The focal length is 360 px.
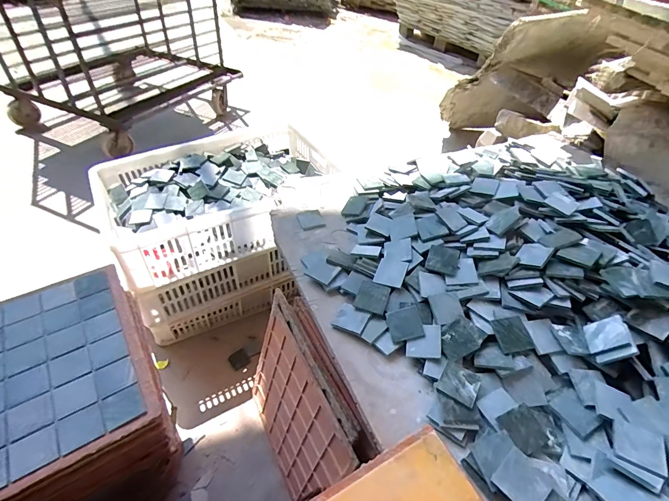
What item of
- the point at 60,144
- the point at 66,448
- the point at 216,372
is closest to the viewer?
the point at 66,448

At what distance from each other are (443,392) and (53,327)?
59.0 cm

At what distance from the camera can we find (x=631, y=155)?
0.957 meters

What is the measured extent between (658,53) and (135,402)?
1246 mm

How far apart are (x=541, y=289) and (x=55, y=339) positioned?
74.8 cm

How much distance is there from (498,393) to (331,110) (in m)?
1.913

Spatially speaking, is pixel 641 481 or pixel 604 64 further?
pixel 604 64

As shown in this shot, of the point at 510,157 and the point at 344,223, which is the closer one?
the point at 344,223

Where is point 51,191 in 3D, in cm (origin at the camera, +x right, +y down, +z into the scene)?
(-90.5, -18.7, 115.2)

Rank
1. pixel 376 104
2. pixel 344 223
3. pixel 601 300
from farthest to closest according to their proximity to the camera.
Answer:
pixel 376 104, pixel 344 223, pixel 601 300

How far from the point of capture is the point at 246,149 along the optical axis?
3.430ft

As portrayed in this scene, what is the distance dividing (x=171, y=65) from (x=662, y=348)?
197.1cm

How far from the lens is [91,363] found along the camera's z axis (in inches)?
21.10

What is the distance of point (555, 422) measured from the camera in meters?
0.470

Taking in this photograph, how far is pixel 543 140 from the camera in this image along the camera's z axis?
43.03 inches

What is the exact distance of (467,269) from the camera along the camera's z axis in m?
0.597

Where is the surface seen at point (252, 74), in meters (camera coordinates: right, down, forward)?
(-0.409, -0.885, 1.813)

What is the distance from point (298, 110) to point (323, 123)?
0.165m

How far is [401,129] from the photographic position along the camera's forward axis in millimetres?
2080

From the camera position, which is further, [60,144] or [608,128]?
[60,144]

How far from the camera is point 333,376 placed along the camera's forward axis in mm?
658

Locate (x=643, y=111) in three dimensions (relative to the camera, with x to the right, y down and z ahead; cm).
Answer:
(79.0, -35.5, 92.2)

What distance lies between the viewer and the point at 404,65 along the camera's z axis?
2.356 meters
